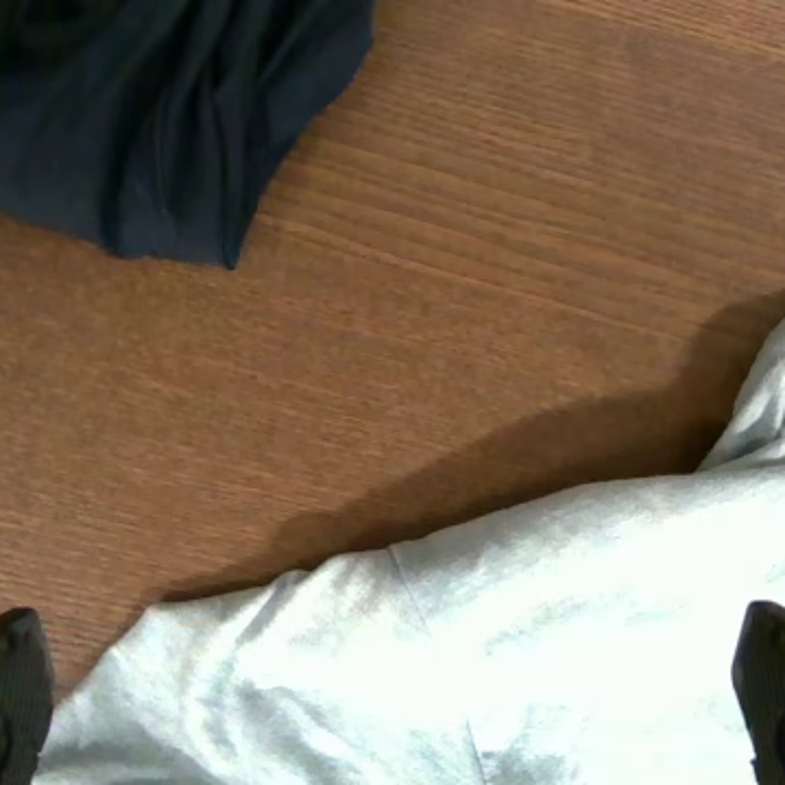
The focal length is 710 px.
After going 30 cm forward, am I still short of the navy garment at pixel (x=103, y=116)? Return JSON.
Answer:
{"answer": false}
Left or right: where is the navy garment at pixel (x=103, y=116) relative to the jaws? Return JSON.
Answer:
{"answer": "left"}
